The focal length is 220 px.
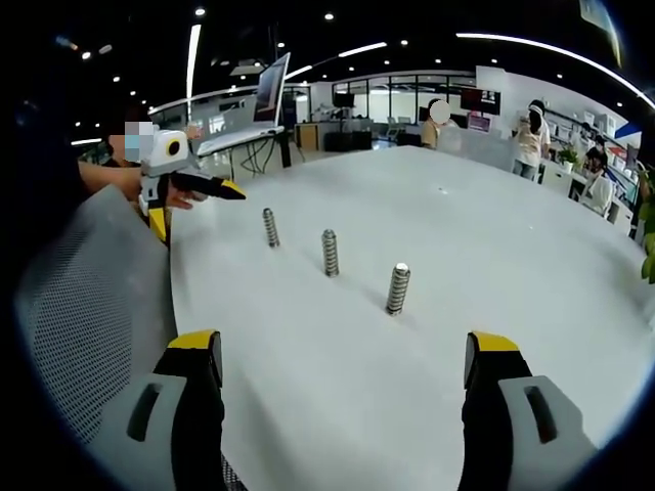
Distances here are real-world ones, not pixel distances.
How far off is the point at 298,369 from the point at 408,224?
0.961 feet

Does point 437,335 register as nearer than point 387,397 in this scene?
No

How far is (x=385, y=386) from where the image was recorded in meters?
0.143

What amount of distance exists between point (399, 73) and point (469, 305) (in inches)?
250.68

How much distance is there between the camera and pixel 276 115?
539 millimetres

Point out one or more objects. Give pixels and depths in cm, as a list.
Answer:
- dull grey coiled spring (398,291): 18.7 cm

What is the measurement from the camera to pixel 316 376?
154mm

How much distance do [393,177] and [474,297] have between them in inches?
18.44

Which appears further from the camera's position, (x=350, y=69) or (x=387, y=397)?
(x=350, y=69)

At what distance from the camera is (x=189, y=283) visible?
252 mm

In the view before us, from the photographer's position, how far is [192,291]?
24.1cm

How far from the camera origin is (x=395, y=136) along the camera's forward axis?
4.787 metres

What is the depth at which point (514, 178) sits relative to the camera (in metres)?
0.705

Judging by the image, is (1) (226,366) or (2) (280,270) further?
(2) (280,270)

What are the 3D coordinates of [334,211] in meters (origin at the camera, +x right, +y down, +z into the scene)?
(-0.003, -0.060, 0.418)

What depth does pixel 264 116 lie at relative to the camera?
2.024 feet

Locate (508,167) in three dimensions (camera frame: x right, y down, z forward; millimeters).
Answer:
(864, -375, 782)

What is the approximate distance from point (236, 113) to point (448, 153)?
530.0 centimetres
